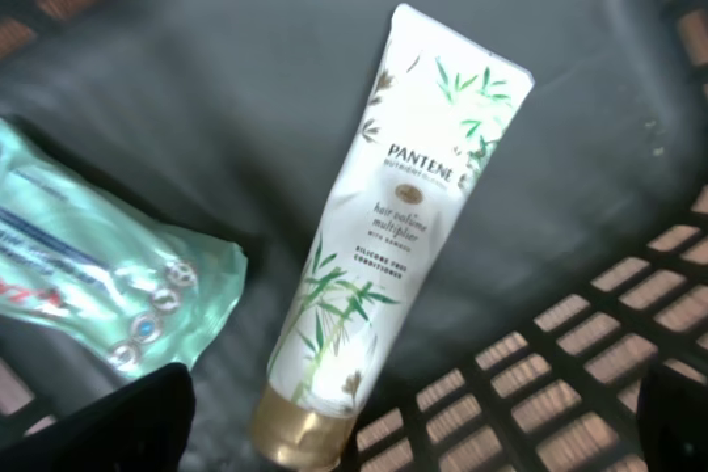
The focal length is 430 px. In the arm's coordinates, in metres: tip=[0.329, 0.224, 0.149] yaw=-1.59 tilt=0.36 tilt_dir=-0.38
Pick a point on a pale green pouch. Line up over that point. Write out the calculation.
Pale green pouch: at (101, 274)
Going straight down, the gripper lands at: (377, 291)
Gap right in the image ≈ -0.118 m
Gap up in the image ≈ 0.006 m
Image right, in the arm's axes = (cos(yaw), sin(yaw)) = (cos(-1.59), sin(-1.59)) = (-0.019, -1.000)
Image up, in the arm's axes = (-sin(yaw), cos(yaw)) = (1.000, -0.019)
Move = gap right * image right + gap up * image up = -0.118 * (-0.019, -1.000) + 0.006 * (1.000, -0.019) = (0.008, 0.118) m
Goal = tip + move = (0.329, 0.224) + (0.008, 0.118) = (0.337, 0.342) m
Distance to move = sqrt(0.008^2 + 0.118^2) = 0.118 m
Lined up before the move (within 0.02 m)? 0.118 >= 0.02, so no
